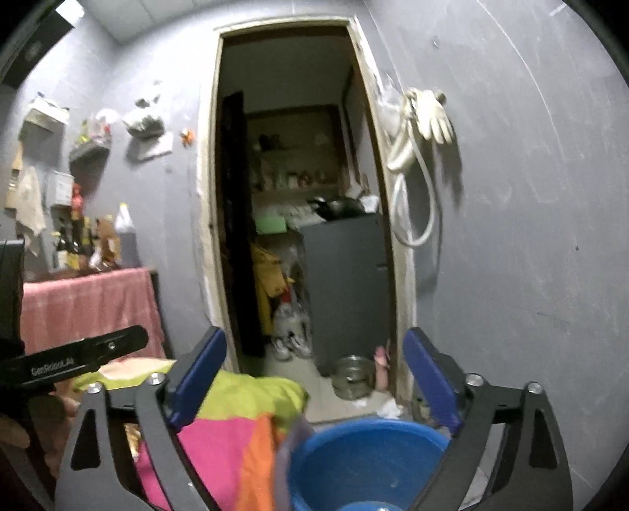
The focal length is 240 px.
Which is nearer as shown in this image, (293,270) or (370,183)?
(370,183)

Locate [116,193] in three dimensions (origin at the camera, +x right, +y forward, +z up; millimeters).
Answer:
(-845, 759, 296)

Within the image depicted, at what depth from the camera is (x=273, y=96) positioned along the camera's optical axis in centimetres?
172.8

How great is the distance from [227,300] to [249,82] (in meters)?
1.62

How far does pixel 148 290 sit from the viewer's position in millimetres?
700

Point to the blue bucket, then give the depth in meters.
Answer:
(366, 464), 0.357 meters

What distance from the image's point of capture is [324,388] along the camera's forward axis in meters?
1.14

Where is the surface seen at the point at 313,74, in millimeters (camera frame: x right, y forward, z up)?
(8, 1471, 1459)

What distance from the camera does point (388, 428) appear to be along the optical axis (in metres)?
0.36

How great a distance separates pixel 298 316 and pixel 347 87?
1.91m

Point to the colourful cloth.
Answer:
(220, 432)

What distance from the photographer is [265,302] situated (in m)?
1.75

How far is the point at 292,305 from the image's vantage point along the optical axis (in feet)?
5.72

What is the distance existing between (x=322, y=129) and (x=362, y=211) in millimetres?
1129

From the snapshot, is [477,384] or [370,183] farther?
[370,183]

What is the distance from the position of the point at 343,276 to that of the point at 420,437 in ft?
3.03

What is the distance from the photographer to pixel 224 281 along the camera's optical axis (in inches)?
34.60

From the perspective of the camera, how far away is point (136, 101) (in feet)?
2.13

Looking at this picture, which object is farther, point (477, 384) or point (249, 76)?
point (249, 76)
